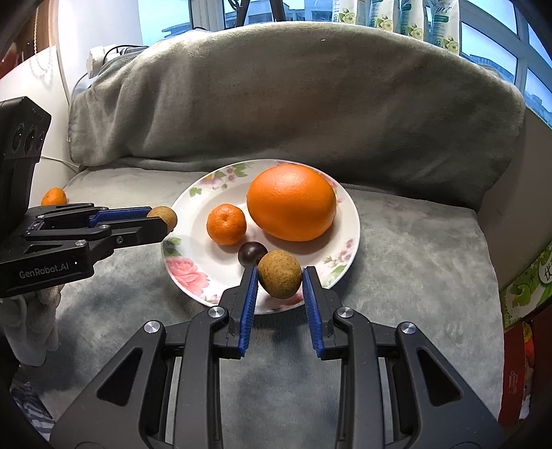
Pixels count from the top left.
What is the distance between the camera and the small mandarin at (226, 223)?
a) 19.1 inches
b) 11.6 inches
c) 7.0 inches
c
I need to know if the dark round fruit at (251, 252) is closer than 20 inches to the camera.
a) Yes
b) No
a
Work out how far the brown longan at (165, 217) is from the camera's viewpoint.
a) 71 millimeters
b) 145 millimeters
b
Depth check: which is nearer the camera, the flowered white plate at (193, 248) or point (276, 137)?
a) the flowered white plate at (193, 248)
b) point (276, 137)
a
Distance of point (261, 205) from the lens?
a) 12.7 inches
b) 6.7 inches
b
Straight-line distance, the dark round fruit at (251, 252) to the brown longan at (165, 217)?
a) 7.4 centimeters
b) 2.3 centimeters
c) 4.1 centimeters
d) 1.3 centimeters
a
